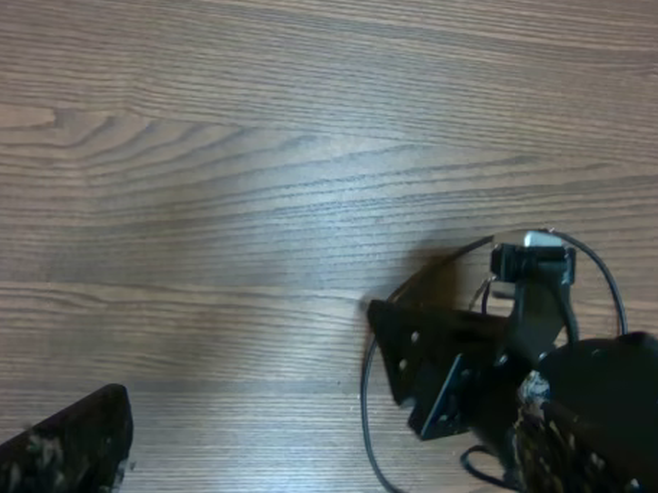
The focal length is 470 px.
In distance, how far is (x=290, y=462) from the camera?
36.7 centimetres

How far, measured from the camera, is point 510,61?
38.6 cm

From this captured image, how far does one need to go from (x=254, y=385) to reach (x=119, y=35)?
0.909ft

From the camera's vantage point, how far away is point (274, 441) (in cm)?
36.5

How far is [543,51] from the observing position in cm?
39.1

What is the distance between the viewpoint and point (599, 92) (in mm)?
401

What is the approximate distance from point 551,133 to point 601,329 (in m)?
0.18

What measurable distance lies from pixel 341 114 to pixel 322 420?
0.791 feet

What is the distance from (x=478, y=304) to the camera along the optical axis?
15.28 inches

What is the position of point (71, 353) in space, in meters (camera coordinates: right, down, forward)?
(-0.187, 0.078, 0.338)

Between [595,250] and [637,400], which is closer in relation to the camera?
[637,400]

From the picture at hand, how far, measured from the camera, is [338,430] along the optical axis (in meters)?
0.37

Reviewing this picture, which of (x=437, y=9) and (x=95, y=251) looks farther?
(x=437, y=9)

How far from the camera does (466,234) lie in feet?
1.26

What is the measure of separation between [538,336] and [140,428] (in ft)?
0.94

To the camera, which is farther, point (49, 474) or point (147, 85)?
point (147, 85)

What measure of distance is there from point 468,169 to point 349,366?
18.7 cm

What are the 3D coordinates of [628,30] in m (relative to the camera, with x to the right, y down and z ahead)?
(0.261, -0.188, 0.403)

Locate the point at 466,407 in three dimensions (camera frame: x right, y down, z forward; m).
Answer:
(0.078, 0.091, 0.263)

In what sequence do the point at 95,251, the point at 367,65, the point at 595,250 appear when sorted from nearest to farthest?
the point at 95,251
the point at 367,65
the point at 595,250

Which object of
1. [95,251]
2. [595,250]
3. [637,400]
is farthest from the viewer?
[595,250]

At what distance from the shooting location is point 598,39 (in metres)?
0.40

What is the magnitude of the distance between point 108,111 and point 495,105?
301 mm
